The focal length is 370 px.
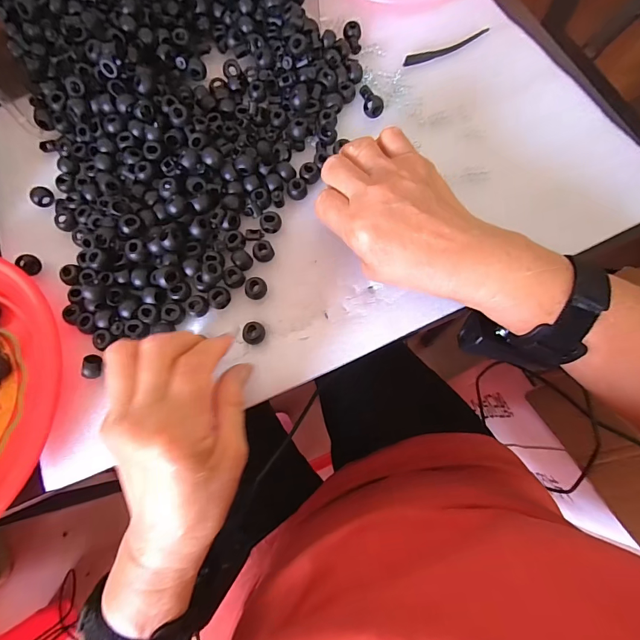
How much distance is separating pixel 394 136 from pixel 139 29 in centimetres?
26.1

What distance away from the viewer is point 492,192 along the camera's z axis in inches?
12.33

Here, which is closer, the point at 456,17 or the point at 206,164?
the point at 206,164

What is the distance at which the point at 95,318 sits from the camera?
28.8 cm

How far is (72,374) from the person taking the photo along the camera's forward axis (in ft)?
0.90

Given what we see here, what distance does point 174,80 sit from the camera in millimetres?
350

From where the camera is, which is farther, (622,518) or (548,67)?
(622,518)

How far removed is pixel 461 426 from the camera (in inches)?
19.28

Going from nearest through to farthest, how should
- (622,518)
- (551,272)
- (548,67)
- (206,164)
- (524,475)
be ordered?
(551,272) < (206,164) < (548,67) < (524,475) < (622,518)

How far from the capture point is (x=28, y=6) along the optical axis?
12.43 inches

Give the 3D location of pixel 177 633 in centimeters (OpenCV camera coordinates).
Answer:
(-8.5, 18.8, 22.3)

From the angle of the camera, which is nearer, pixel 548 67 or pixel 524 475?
pixel 548 67

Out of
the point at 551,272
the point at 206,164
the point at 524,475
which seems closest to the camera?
the point at 551,272

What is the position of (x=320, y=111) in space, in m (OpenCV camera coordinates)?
(0.000, -0.187, 0.337)

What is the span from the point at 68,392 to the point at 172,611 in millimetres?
162

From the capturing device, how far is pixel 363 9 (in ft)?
1.21

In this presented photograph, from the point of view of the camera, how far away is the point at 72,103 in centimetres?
31.8

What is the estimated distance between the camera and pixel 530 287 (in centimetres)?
23.3

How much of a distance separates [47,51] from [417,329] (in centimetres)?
40.7

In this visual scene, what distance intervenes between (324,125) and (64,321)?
26.8cm

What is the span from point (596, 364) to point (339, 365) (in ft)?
0.56

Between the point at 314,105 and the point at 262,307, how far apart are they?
0.626 ft

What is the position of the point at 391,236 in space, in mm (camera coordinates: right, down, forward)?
(45, -53, 238)
